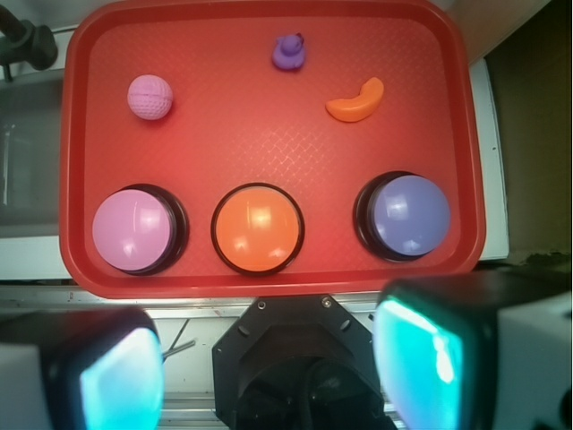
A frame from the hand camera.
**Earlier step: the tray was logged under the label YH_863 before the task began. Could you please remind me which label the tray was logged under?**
YH_863

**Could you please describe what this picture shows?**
A red tray holds a pink textured ball, a small purple duck, an orange crescent-shaped toy and three round dome-topped buttons in pink, orange and purple-blue, with the gripper's two glowing cyan fingers at the bottom of the view.

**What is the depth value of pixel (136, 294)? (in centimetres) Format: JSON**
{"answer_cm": 28.0}

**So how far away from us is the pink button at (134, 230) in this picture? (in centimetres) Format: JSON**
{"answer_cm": 25.1}

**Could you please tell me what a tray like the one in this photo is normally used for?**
Carrying or holding items

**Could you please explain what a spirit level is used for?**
A spirit level is used to check whether a surface is perfectly horizontal or vertical.

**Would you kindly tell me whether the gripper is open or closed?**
The gripper is open.

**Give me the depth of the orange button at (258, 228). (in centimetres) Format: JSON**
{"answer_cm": 25.6}

